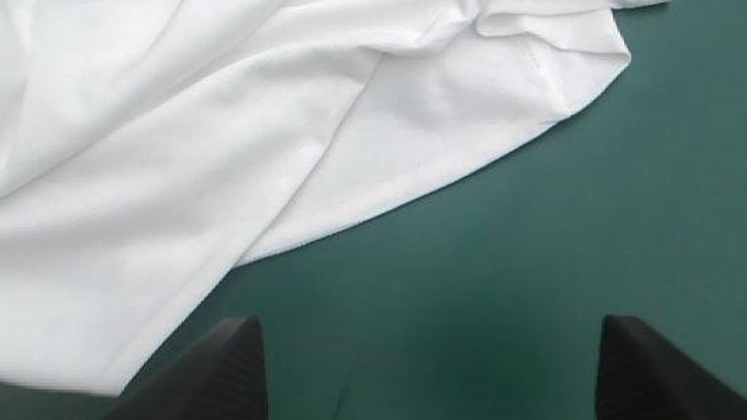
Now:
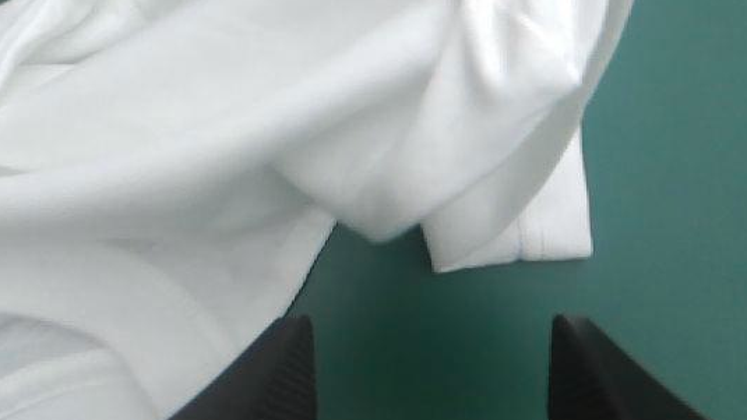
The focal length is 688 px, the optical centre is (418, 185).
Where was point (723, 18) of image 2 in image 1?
out of view
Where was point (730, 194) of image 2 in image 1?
out of view
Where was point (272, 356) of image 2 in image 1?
on the gripper
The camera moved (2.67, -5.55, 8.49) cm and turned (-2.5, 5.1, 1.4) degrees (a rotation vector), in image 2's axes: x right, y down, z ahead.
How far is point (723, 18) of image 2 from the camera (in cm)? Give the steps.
In image 1: out of view, so can't triangulate
Depth ≈ 21.8 cm
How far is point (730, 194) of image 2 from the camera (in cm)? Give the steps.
In image 1: out of view, so can't triangulate
Depth ≈ 20.9 cm
